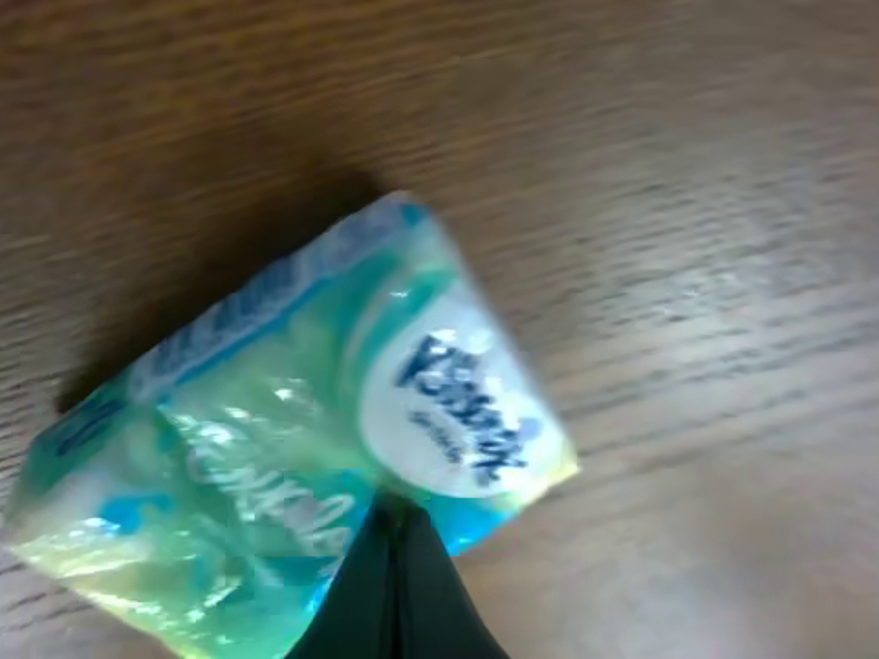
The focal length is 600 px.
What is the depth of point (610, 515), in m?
0.140
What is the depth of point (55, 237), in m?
0.090
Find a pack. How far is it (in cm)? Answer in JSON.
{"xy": [290, 431], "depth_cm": 8.0}
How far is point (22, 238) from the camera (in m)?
0.089
